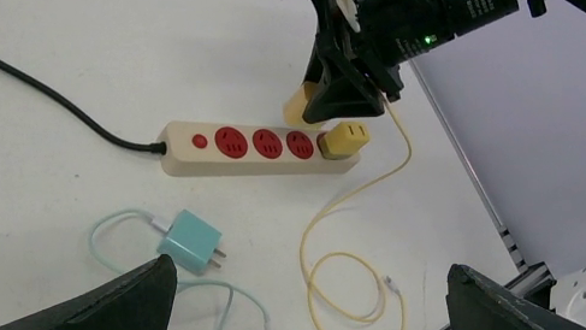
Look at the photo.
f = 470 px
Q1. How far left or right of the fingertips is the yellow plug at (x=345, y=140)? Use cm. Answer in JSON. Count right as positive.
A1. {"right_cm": 2.0}

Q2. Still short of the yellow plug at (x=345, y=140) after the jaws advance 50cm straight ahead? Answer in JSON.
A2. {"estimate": false}

